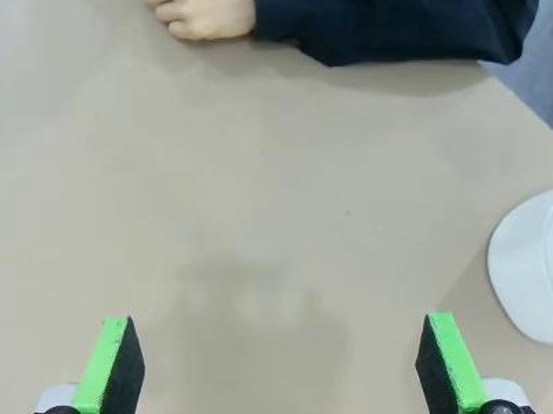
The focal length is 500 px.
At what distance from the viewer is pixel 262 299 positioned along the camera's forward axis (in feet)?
1.279

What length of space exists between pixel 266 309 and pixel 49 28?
0.325m

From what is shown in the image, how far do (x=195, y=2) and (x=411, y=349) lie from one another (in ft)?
1.109

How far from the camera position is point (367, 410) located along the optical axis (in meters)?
0.379

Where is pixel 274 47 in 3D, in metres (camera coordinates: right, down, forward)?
(-0.003, -0.144, 0.433)

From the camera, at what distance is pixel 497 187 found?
1.400 feet

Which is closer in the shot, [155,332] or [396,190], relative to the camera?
[155,332]

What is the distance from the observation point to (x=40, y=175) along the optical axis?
1.288ft

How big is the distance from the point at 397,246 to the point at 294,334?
0.368 ft

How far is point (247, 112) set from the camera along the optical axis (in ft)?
1.371

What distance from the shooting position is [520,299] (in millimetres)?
366

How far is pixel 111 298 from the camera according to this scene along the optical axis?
1.245ft

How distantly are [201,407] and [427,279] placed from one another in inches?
8.42

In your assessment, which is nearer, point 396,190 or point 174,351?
point 174,351

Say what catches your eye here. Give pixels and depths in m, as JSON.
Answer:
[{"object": "open white bin", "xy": [542, 267], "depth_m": 0.327}]

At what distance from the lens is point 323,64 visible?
0.433 m

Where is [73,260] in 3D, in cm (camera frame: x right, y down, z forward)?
(-16.6, 4.3, 38.2)
